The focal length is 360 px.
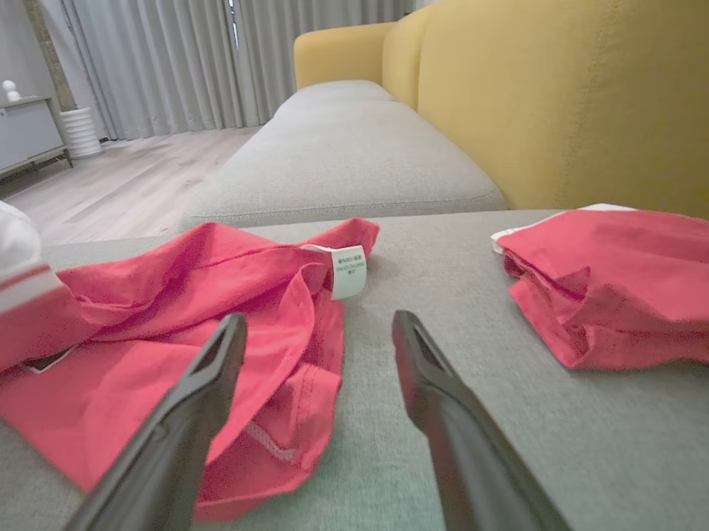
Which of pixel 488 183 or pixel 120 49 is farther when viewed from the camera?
pixel 120 49

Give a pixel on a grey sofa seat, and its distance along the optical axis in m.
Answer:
[343, 161], 0.667 m

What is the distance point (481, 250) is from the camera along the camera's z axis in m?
0.328

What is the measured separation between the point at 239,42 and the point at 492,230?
11.625 feet

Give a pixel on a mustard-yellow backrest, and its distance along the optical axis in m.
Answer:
(580,96), 0.492 m

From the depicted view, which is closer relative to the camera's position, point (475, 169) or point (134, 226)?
point (475, 169)

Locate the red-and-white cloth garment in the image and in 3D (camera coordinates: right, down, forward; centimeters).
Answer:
(196,296), at (-10.2, 2.0, 22.6)

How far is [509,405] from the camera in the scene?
7.29 inches

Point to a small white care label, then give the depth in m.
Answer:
(348, 271), 0.230 m

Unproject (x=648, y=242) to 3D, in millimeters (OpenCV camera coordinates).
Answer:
(185, -14, 247)

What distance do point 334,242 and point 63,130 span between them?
3252 mm

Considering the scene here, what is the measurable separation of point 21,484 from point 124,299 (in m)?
0.110

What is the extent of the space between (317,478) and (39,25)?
370.8 centimetres

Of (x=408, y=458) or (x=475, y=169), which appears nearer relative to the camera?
(x=408, y=458)

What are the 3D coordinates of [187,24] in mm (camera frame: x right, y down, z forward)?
(-1415, -2057, 3072)

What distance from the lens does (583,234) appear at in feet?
0.828

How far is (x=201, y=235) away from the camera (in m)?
0.251

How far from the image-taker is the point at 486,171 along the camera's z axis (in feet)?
2.401

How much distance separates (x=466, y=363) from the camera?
20.9 centimetres

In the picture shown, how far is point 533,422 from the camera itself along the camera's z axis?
0.581 feet

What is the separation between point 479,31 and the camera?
2.609 ft
